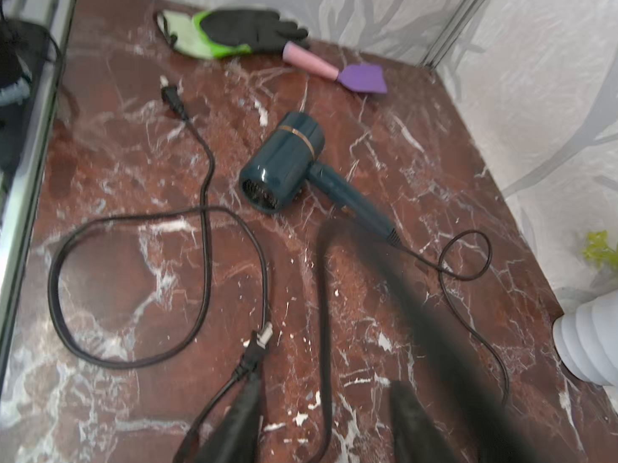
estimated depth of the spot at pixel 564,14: 18.6 inches.
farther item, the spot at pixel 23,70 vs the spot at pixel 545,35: The spot at pixel 545,35.
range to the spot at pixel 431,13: 25.4 inches.
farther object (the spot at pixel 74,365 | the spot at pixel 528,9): The spot at pixel 528,9.
